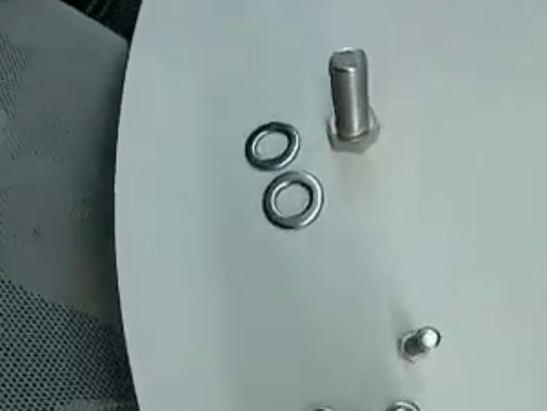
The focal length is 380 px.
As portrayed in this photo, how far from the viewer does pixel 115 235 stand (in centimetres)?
26.3

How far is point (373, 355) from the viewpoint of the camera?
18.6 centimetres

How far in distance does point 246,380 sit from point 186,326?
49mm

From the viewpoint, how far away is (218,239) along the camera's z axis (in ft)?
0.774

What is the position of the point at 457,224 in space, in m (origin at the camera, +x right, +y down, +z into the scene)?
(0.105, 0.009, 0.203)

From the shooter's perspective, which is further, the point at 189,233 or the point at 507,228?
the point at 189,233

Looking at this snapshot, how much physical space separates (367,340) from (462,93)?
0.181 meters

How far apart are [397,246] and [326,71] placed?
143 mm

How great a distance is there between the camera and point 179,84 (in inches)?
11.98

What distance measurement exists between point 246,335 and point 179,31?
286mm

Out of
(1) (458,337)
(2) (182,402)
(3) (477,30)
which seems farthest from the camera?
(3) (477,30)

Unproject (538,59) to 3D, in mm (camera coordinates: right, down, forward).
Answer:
(200, -132, 242)

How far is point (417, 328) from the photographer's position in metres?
0.186

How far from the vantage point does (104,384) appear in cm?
23.1

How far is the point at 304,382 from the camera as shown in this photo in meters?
0.189

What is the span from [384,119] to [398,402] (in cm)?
17.6

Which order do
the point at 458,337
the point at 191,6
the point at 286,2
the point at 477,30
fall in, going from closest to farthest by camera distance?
the point at 458,337, the point at 477,30, the point at 286,2, the point at 191,6

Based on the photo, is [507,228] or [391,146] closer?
[507,228]

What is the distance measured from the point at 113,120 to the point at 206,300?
0.210 metres

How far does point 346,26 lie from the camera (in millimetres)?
290

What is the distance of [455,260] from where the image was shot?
0.195 m

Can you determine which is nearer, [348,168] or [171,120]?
[348,168]

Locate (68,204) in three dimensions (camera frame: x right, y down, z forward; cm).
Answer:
(-17.2, -0.9, 28.5)
